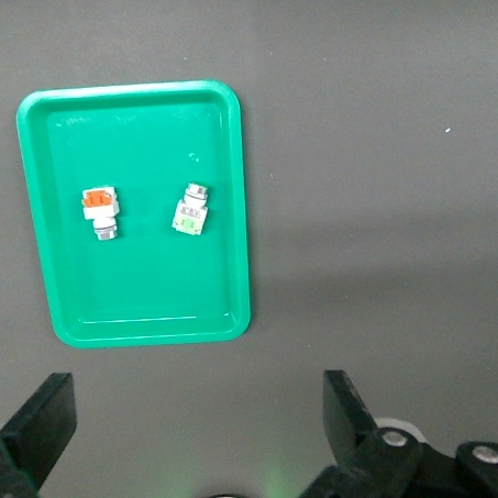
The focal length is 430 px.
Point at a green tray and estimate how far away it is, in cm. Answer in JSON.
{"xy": [156, 284], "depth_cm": 58.0}
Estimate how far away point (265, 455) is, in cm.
65.5
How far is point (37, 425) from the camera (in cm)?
12.2
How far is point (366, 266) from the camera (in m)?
0.577
